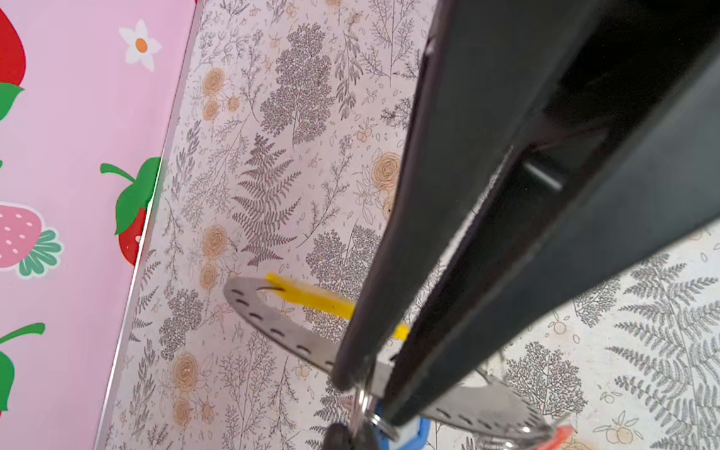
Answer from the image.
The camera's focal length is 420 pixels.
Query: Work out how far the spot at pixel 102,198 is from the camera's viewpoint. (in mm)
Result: 552 millimeters
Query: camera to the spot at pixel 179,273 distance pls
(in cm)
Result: 54.2 centimeters
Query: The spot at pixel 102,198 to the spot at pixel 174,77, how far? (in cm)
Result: 20.4 centimeters
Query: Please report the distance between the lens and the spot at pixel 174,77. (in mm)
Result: 635 millimeters
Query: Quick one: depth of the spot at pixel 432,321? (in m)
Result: 0.087 meters
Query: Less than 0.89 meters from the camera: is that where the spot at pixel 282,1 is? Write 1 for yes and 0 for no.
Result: 1
